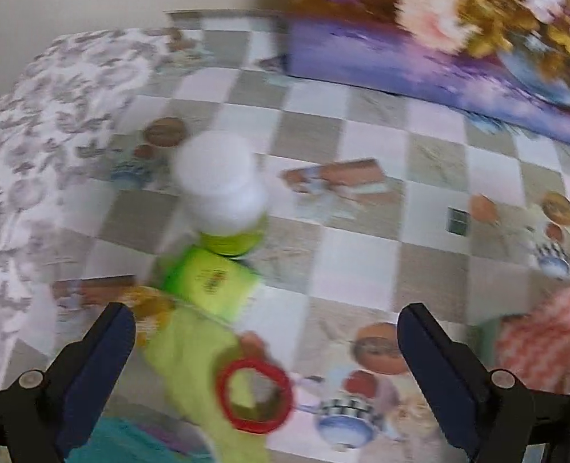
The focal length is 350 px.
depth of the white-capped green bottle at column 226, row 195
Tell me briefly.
The camera is separated from the white-capped green bottle at column 226, row 195 by 19.8 cm.
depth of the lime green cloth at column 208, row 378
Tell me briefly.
The camera is separated from the lime green cloth at column 208, row 378 by 24.0 cm.
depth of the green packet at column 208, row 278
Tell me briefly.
The camera is separated from the green packet at column 208, row 278 by 24.8 cm.
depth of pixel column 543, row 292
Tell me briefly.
The camera is separated from pixel column 543, row 292 by 25.5 cm.
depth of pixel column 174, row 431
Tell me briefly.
The camera is separated from pixel column 174, row 431 by 22.5 cm.
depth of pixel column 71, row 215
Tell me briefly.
The camera is separated from pixel column 71, row 215 by 30.8 cm.
